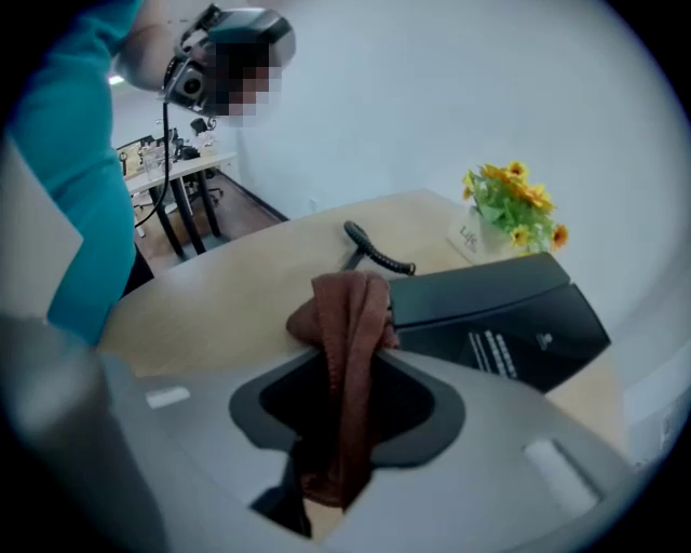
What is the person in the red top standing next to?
The top is teal, not red; they're beside a table.
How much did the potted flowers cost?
Can't tell from the photo.
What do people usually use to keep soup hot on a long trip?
A thermos flask
Camera-to-surface at column 351, row 177 range?
34.6 in
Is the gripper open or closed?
It looks mostly closed, with a piece of fabric held between its jaws.
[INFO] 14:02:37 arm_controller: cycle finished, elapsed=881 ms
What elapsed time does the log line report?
881 ms
